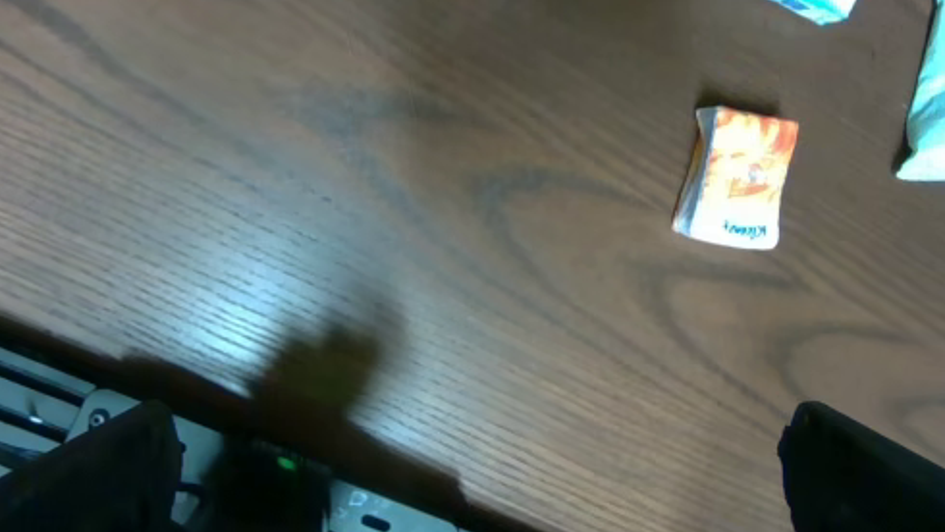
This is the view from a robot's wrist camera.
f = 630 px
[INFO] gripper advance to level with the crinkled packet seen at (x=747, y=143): 9.8 inches
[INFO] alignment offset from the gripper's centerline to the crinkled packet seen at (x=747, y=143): 5.8 inches right, then 1.5 inches down
